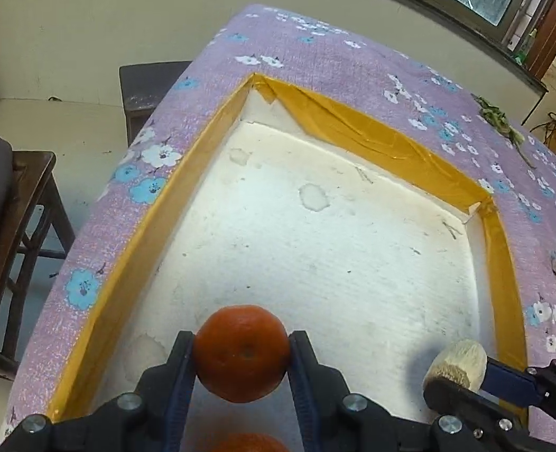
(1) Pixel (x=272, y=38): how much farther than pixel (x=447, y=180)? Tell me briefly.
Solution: 143 mm more distance.
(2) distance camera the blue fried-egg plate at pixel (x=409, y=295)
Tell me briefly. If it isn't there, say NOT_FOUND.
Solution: NOT_FOUND
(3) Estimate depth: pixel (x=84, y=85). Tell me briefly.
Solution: Approximately 1255 mm.
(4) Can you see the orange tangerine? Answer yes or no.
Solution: yes
